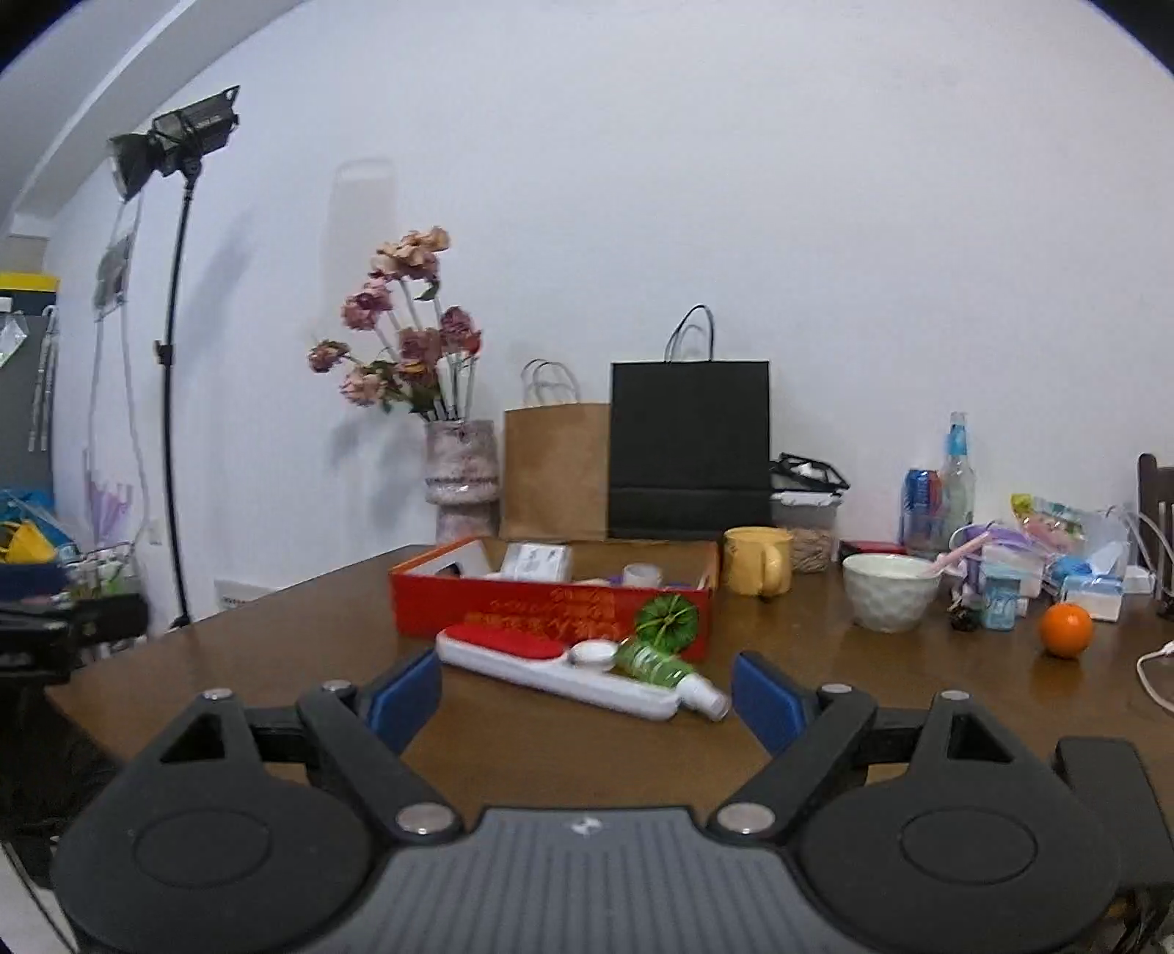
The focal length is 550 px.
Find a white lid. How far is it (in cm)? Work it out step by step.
Pixel: (593, 652)
Edges: (570, 648), (614, 658)
Apparent span = √((614 - 570)² + (658 - 648)²) = 45 px
Real span ≈ 4.1 cm
Depth = focal length · real span / apparent span = 550 · 4.1 / 45 = 50.1 cm
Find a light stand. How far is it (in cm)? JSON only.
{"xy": [164, 354], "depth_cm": 82.3}
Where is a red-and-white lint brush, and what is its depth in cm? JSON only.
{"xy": [529, 657], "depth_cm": 44.3}
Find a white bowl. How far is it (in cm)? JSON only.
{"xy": [888, 591], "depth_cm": 51.9}
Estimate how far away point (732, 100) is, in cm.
79.1
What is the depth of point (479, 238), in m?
0.98
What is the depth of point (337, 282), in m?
1.08
